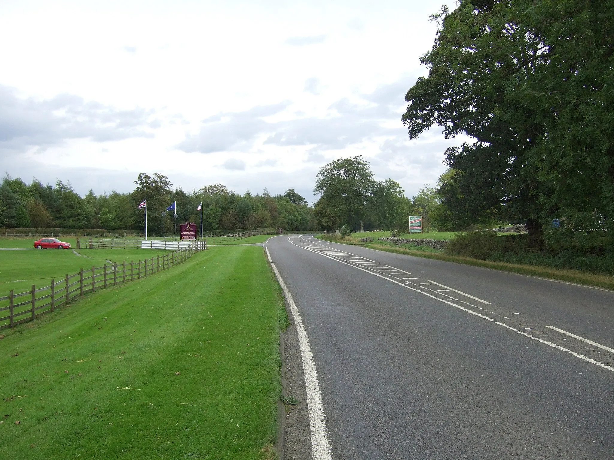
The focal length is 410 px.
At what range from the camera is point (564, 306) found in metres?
9.12

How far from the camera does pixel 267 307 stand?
31.0ft

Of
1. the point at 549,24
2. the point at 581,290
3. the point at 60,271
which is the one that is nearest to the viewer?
the point at 581,290

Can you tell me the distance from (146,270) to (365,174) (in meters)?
51.3

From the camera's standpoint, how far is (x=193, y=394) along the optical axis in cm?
470

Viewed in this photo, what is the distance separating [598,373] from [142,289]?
1504 cm

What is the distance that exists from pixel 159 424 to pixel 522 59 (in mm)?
17757

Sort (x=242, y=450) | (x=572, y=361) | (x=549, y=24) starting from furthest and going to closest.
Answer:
(x=549, y=24), (x=572, y=361), (x=242, y=450)

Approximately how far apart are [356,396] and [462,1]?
20.0 m

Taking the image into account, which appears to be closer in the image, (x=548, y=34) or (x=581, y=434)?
(x=581, y=434)

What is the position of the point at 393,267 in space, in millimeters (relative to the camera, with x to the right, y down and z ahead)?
(3978, 1729, 18591)

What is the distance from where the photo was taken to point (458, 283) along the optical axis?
13.0 meters

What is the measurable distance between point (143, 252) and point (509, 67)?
42.2m

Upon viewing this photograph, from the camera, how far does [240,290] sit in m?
12.1

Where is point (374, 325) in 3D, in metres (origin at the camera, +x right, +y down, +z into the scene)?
(1.32, 1.87, 7.94)

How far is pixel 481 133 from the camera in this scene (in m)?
19.8

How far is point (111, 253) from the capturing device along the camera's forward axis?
45.3m

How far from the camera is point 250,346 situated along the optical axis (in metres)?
6.46

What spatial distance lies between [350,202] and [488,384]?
65036mm

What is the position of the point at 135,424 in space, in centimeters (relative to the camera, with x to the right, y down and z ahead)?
(-172, 195, 407)

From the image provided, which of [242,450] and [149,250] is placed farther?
[149,250]

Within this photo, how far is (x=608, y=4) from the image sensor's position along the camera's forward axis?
11799mm

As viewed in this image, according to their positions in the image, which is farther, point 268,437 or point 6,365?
point 6,365
